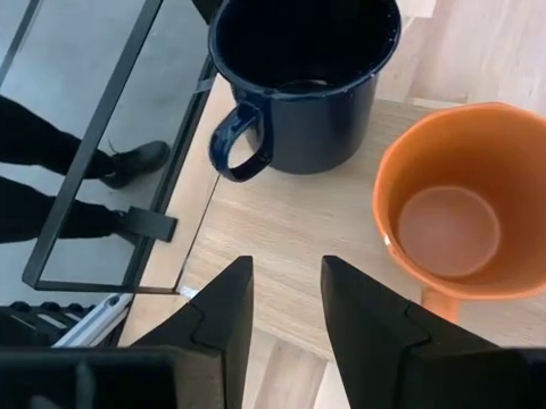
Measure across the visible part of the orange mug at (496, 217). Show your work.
Physical size: about 8.6 cm
Opposite edges: (432, 114), (542, 290)
Size in pixels = sqrt((542 - 432)^2 + (290 - 114)^2) = 208 px
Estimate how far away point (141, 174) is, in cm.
124.6
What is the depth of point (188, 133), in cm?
38.6
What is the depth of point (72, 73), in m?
1.635
